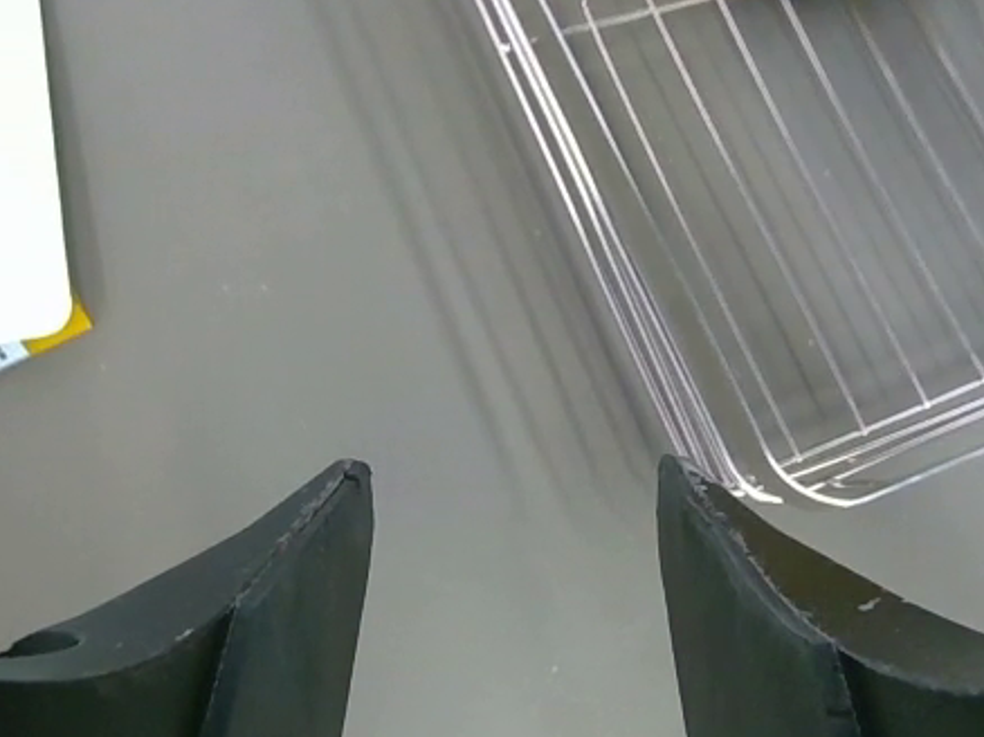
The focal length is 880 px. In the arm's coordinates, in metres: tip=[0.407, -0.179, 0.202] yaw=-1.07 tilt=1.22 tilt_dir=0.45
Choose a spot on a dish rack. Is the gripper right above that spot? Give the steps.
Dish rack: at (854, 277)
Going straight down, the gripper lands at: (450, 588)
Offset right in the picture: about 0.168 m
Offset up in the picture: about 0.130 m
Picture right, in the arm's axes = (cos(yaw), sin(yaw)) = (cos(-1.07), sin(-1.07)) = (0.480, -0.877)
Picture up, in the arm's axes = (-sin(yaw), cos(yaw)) = (0.877, 0.480)
Move = offset right * picture right + offset up * picture up = 0.168 * (0.480, -0.877) + 0.130 * (0.877, 0.480) = (0.195, -0.085) m
New position = tip + move = (0.407, -0.179) + (0.195, -0.085) = (0.602, -0.264) m
Distance to move = sqrt(0.195^2 + (-0.085)^2) = 0.213 m
Lined up (within 0.02 m)? 0.213 >= 0.02, so no
